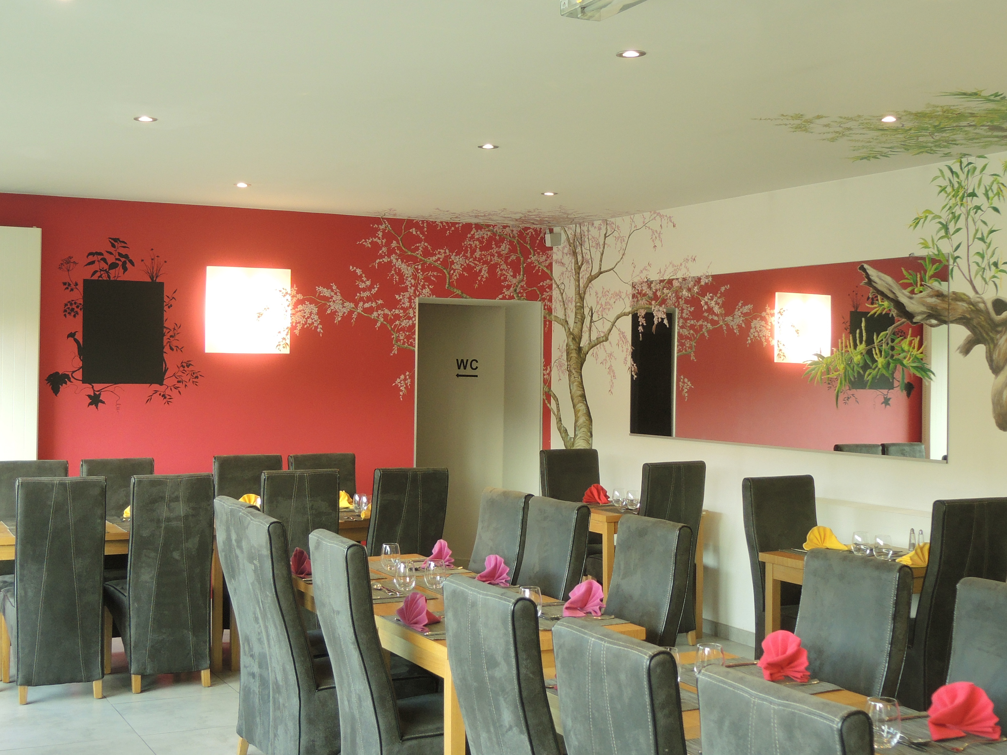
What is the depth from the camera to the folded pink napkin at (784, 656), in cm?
381.9
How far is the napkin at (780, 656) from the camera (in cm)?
381.9
